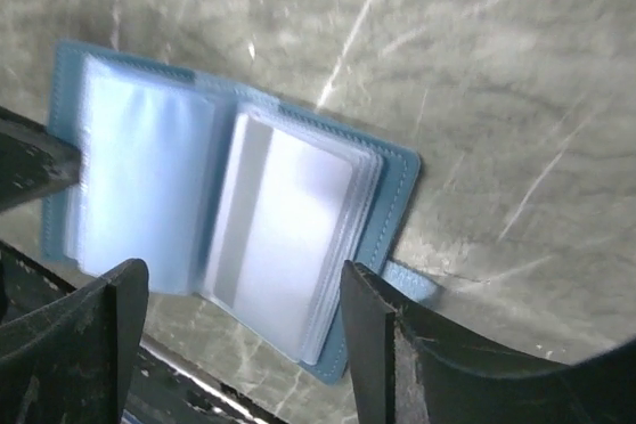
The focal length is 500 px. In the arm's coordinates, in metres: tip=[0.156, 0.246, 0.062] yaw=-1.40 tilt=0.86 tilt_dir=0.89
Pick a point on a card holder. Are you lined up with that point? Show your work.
Card holder: pixel (234, 190)
Going straight down, the gripper lands at: (321, 236)
Offset right in the picture ~ -0.043 m
Offset up in the picture ~ 0.012 m
Picture right, in the arm's axes = (cos(yaw), sin(yaw)) = (cos(-1.40), sin(-1.40)) = (0.170, -0.985)
Picture up, in the arm's axes = (-sin(yaw), cos(yaw)) = (0.985, 0.170)
Move = offset right * picture right + offset up * picture up = -0.043 * (0.170, -0.985) + 0.012 * (0.985, 0.170) = (0.005, 0.044) m
Target = tip + move = (0.156, 0.246) + (0.005, 0.044) = (0.161, 0.290) m
Distance to move = sqrt(0.005**2 + 0.044**2) = 0.044 m
Lined up (within 0.02 m)? 0.044 >= 0.02, so no
